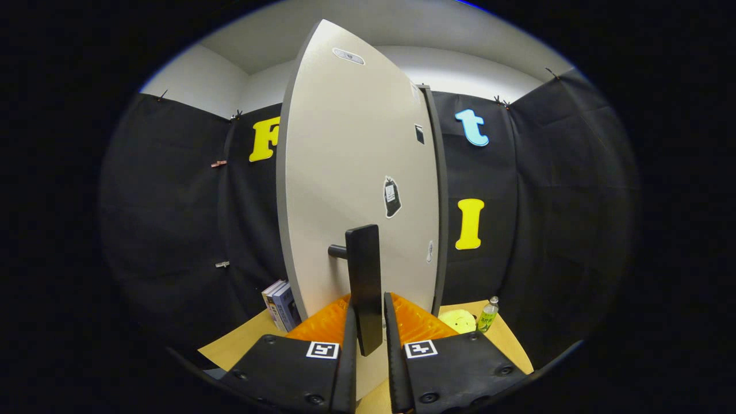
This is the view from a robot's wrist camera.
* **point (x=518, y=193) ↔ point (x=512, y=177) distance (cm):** 10.3
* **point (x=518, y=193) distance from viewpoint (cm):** 80.4
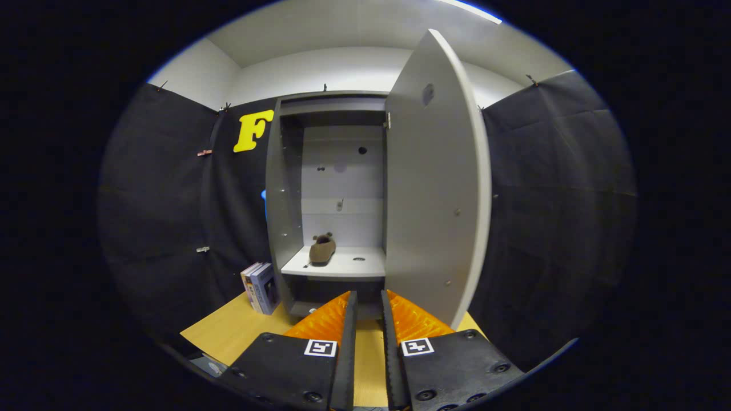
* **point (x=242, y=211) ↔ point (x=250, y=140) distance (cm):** 43.1
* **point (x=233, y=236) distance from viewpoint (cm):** 79.1
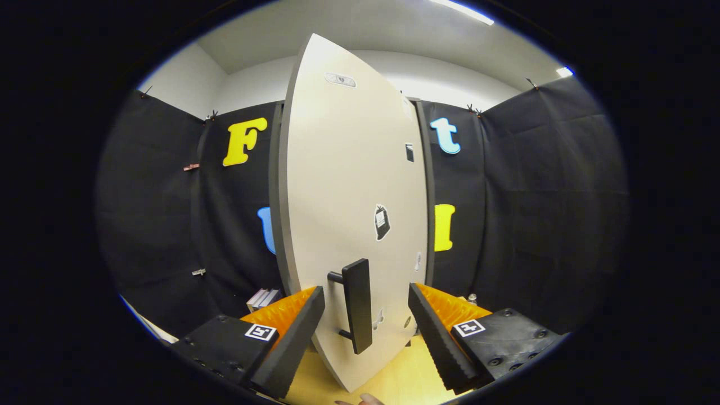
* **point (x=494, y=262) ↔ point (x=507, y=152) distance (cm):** 82.5
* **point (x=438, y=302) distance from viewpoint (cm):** 10.5
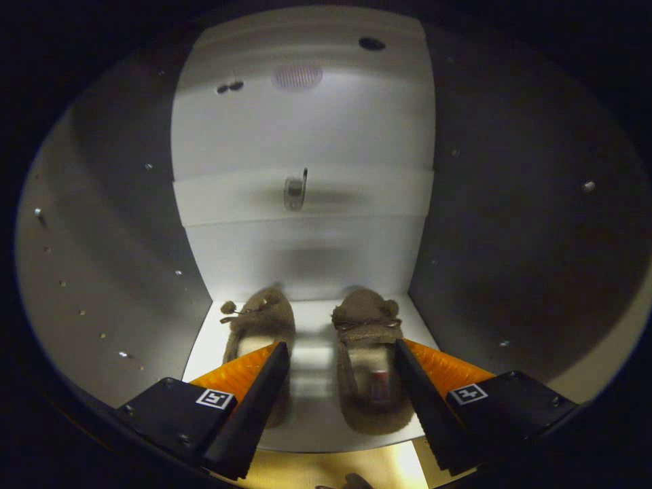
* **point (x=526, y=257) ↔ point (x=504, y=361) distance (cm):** 10.9
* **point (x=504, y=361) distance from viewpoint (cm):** 12.1
